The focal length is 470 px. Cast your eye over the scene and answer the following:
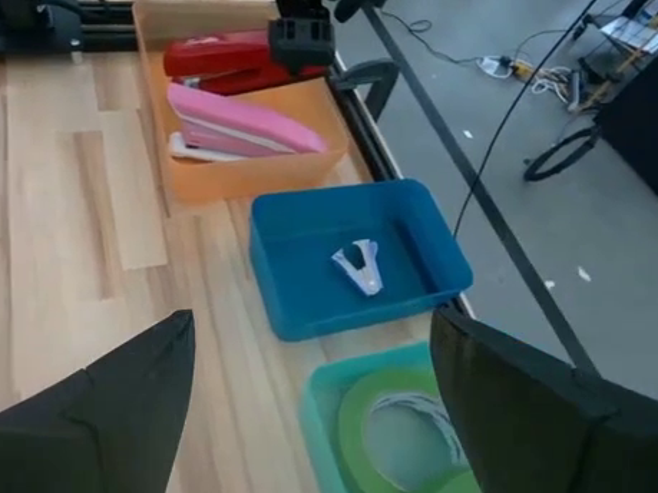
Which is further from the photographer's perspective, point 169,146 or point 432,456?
point 169,146

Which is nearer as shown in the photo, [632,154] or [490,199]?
[490,199]

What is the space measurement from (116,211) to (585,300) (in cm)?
169.9

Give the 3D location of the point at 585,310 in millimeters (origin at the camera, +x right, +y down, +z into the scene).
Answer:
(870, 219, 1695)

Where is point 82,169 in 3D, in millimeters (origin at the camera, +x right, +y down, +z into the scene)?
(-253, -79, 449)

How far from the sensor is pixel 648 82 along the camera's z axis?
2.080 metres

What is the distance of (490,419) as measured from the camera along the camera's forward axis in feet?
0.281

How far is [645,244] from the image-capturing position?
197.5 centimetres

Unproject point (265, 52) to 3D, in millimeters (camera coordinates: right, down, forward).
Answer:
(-66, -200, 474)

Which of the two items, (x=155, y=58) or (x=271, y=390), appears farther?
(x=155, y=58)

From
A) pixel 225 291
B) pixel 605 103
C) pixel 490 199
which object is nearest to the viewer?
pixel 225 291

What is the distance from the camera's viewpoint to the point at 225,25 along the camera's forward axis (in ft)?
1.863

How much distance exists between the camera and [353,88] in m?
0.613

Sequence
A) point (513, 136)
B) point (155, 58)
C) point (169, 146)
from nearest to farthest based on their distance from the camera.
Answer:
1. point (169, 146)
2. point (155, 58)
3. point (513, 136)

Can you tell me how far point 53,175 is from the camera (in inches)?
17.19

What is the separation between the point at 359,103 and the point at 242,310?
0.325m

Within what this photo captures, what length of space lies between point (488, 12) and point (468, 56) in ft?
1.760

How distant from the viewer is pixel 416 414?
417 mm

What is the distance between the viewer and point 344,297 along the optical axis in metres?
0.463

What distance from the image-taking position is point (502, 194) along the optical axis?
74.98 inches

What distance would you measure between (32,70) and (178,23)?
17.9 centimetres

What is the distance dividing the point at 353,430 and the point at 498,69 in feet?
7.911

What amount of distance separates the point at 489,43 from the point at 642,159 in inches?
36.69
